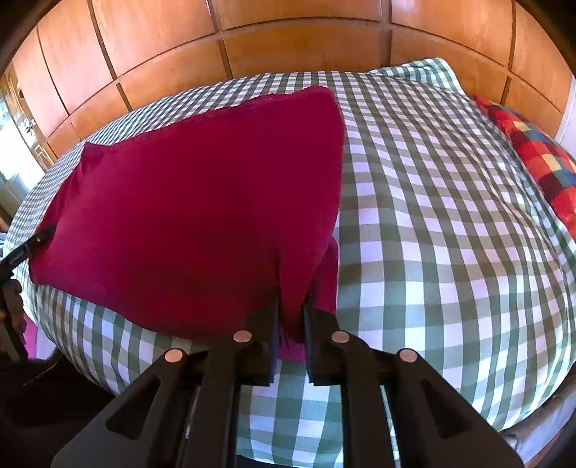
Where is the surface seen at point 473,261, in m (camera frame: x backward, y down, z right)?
(-0.130, 0.015, 0.151)

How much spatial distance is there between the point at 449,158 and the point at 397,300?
20.9 cm

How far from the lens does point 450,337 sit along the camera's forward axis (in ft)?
0.34

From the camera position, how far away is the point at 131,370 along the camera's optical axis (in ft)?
0.40

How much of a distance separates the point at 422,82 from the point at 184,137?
50.2 centimetres

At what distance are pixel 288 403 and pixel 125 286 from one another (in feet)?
0.49

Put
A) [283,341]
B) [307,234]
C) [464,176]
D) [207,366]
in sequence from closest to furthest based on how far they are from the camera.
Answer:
1. [207,366]
2. [283,341]
3. [307,234]
4. [464,176]

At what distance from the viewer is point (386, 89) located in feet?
1.03

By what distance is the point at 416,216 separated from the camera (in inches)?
6.30

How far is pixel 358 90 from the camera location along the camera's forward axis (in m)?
0.31

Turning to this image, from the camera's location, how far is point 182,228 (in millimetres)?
161

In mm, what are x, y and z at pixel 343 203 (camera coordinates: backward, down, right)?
(-170, -31, 47)

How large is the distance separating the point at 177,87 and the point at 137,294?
60.7cm

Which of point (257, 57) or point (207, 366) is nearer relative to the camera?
point (207, 366)

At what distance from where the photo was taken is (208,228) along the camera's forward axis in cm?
15.8

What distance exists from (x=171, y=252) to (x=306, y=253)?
10.0 cm

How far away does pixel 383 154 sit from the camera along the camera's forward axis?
20.8cm

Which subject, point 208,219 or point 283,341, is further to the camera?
point 208,219

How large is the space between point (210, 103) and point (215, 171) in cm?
29.1

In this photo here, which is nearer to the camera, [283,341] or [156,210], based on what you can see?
[283,341]

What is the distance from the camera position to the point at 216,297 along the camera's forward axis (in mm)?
134

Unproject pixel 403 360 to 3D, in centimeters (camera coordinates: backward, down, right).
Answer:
(-6.1, 4.1, 4.1)

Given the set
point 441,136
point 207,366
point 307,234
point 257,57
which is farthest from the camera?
point 257,57
